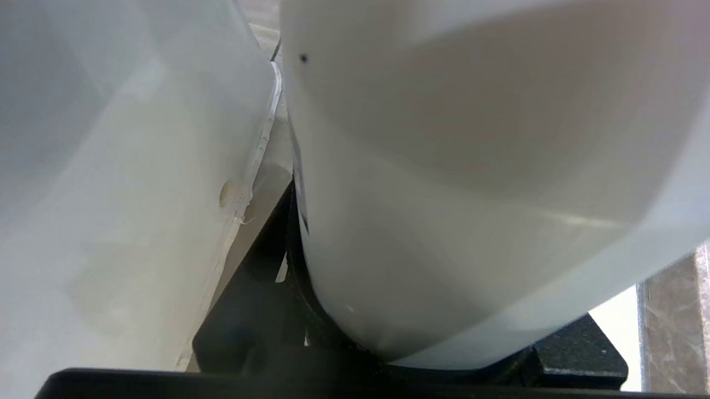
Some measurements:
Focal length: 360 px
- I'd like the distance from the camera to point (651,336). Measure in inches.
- ~10.3 inches
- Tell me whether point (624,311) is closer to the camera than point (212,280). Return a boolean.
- false
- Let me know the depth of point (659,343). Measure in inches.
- ~10.0 inches
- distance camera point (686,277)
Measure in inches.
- ~9.8 inches
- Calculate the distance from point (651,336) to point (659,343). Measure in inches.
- ~0.3 inches
